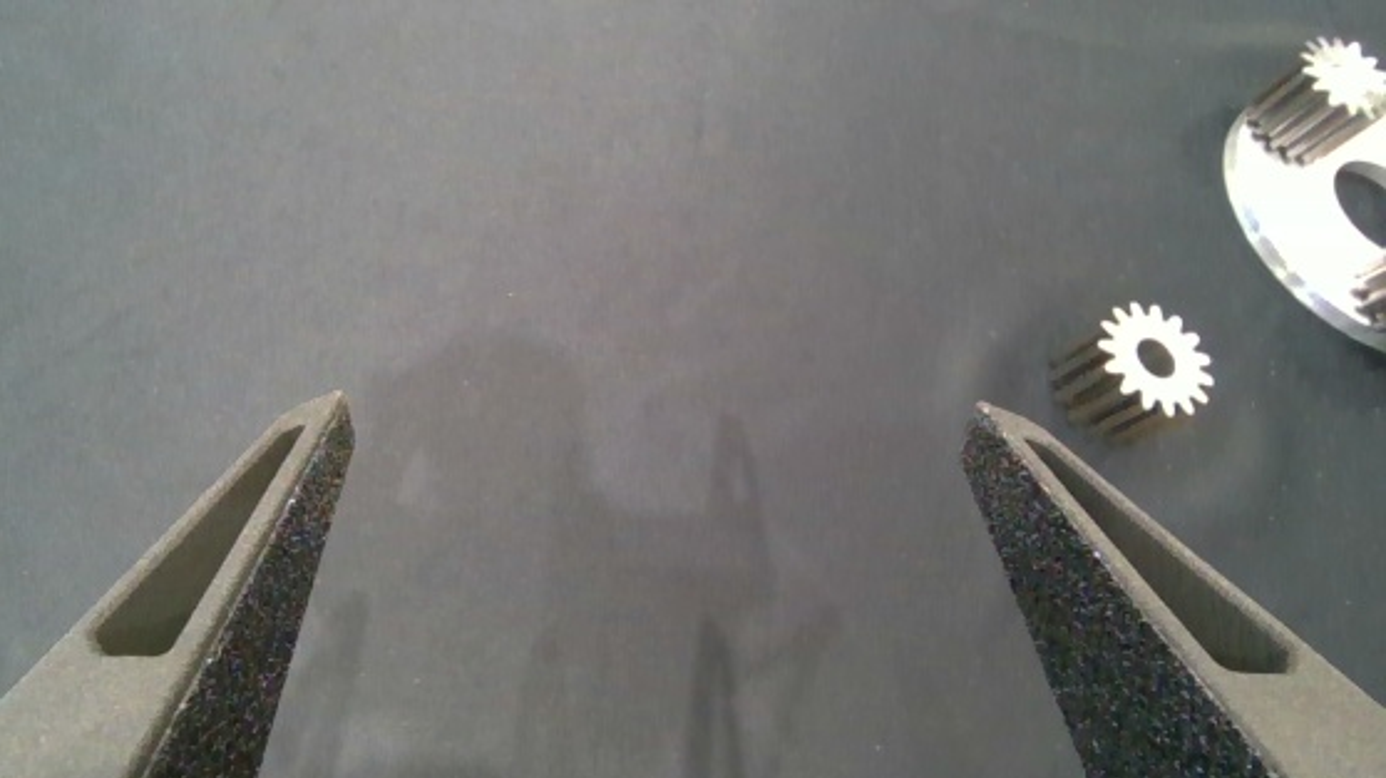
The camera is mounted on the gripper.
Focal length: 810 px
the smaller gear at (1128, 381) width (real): 4.6cm
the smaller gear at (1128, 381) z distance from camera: 26.1cm
